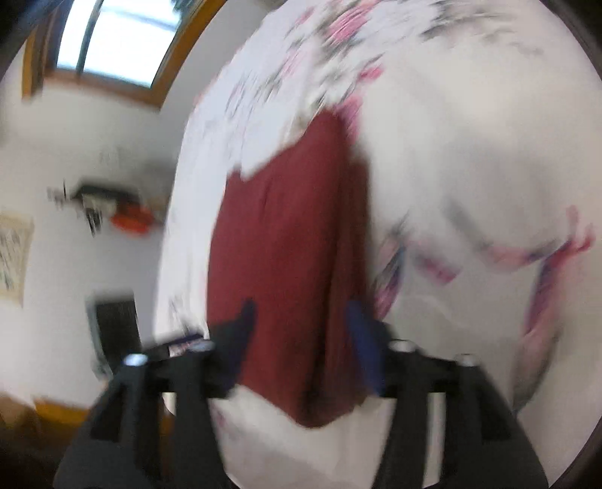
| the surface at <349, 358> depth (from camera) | 13.9 centimeters. |
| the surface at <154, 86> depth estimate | 135.3 centimeters. |
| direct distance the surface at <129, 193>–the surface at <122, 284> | 92.5 centimeters. |
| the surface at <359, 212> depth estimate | 17.3 centimeters. |
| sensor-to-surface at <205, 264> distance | 41.6 centimeters. |
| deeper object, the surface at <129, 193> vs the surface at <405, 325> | The surface at <129, 193>. |
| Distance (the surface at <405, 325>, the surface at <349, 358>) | 4.4 centimeters. |
